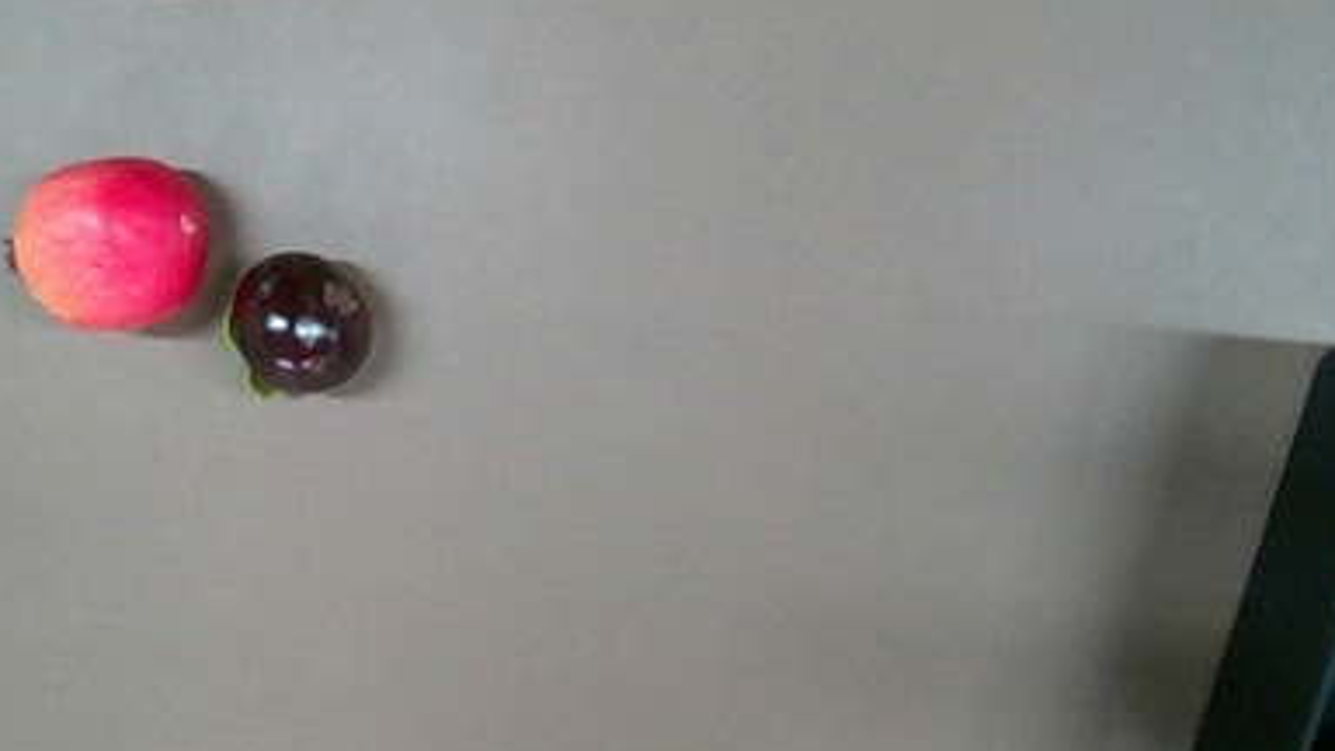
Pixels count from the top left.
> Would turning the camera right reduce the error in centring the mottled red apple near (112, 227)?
no
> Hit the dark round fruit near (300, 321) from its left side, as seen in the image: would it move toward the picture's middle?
yes
